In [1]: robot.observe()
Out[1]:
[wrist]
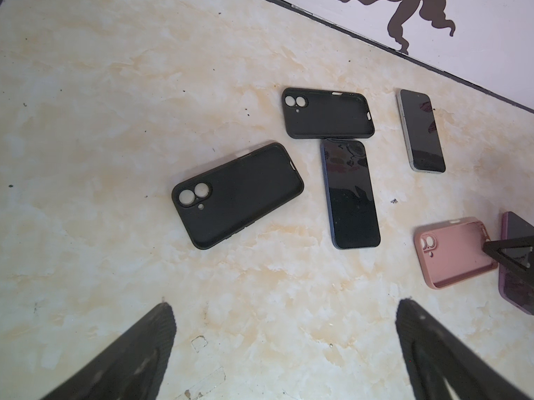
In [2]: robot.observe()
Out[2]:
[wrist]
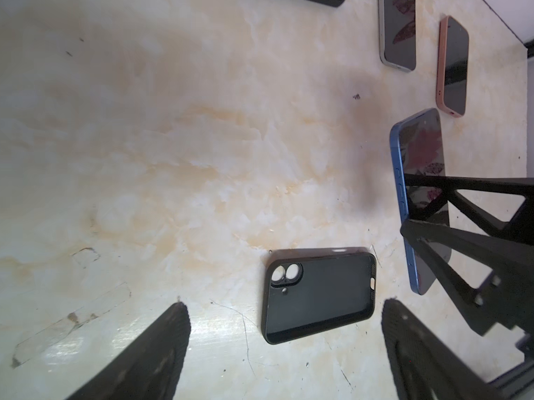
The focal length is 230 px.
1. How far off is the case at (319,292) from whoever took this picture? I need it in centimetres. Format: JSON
{"result_cm": 25.7}
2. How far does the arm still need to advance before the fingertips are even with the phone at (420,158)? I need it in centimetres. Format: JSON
{"result_cm": 12.0}
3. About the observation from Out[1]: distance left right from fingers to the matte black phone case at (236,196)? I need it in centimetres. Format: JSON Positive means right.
{"right_cm": -5.4}
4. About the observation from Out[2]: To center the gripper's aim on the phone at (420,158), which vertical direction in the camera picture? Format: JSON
{"result": "up"}
